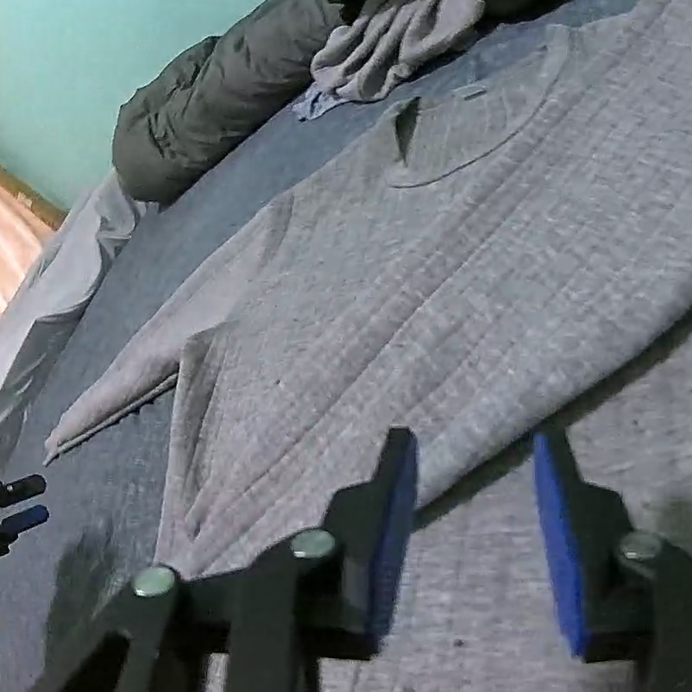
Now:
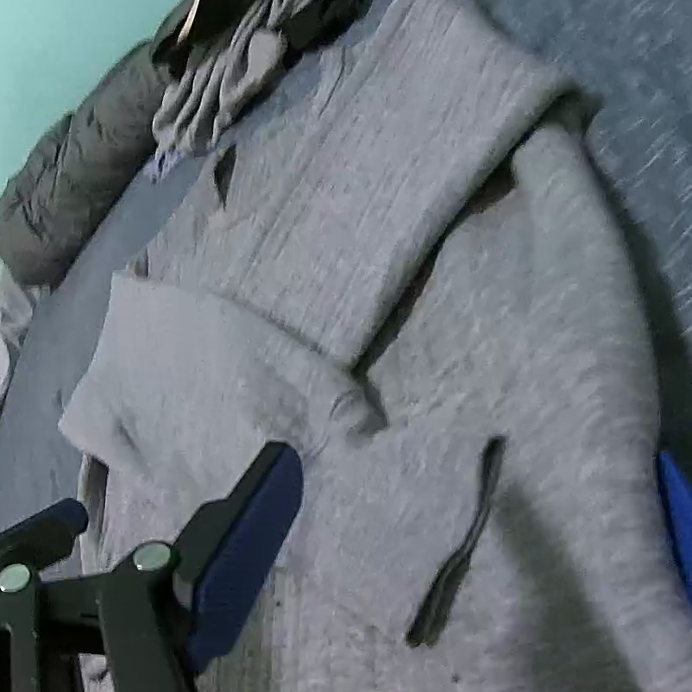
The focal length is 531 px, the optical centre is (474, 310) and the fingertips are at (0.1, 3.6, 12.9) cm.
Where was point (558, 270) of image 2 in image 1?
out of view
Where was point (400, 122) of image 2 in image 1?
[671, 119]
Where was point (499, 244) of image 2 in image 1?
out of view
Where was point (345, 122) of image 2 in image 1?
[591, 102]
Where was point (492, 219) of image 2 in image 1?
out of view
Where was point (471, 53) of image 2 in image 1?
out of view
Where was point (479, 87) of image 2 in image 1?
out of view
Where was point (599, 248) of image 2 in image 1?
out of view
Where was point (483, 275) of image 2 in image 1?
out of view
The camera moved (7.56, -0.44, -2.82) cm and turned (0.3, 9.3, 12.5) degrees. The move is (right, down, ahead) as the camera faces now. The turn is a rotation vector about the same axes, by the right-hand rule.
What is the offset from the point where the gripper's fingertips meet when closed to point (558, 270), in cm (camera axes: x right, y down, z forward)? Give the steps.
In image 1: out of view, so can't triangulate
Depth: about 15.3 cm
Right of the camera = (x - centre x) * depth / focal length = (558 - 474) * 15.3 / 531 = 2.4 cm
Down from the camera = (y - centre y) * depth / focal length = (270 - 310) * 15.3 / 531 = -1.2 cm
From the fingertips = (right, down, depth) - fingertips = (2.4, -1.2, 15.3) - (0.1, 3.6, 12.9) = (2.3, -4.8, 2.4) cm
Would the fingertips close on that exact spot? no
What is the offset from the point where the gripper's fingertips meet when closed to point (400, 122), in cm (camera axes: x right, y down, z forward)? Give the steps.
In image 1: (671, 119)
Lens distortion: too large to triangulate
Depth: about 27.4 cm
Right of the camera: about -4.0 cm
Down from the camera: about -10.3 cm
From the fingertips = (right, down, depth) - fingertips = (-4.0, -10.3, 27.4) - (0.1, 3.6, 12.9) = (-4.1, -13.9, 14.5) cm
Would the fingertips close on that exact spot? no
